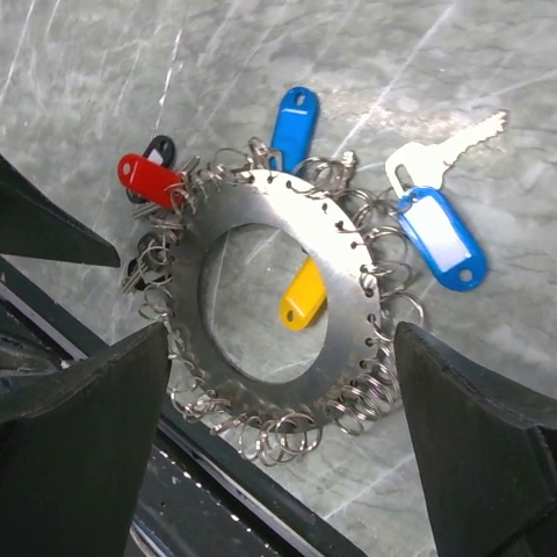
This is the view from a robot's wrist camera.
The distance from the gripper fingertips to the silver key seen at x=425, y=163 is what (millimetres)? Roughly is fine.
103
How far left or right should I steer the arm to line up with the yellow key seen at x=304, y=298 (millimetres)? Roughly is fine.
right: 9
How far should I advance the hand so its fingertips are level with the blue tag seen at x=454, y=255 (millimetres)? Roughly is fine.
47
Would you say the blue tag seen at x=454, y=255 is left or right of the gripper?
right
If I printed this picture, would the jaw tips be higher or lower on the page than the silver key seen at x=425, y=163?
lower
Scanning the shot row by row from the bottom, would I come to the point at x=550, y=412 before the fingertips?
yes
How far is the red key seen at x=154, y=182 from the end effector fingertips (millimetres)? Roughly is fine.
162
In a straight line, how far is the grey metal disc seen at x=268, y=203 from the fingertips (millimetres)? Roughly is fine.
98
